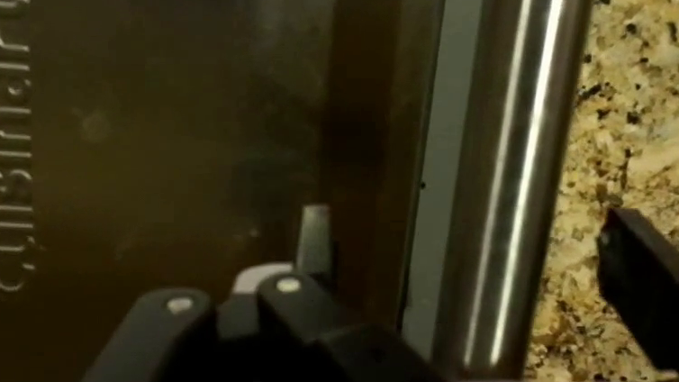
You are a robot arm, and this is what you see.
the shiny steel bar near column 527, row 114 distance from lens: 12 cm.
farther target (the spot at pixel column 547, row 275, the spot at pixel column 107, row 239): The spot at pixel column 547, row 275.
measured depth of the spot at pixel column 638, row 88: 32 cm.
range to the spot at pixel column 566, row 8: 11 cm.
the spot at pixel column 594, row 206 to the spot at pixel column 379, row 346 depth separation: 24 cm.
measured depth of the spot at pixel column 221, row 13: 16 cm.
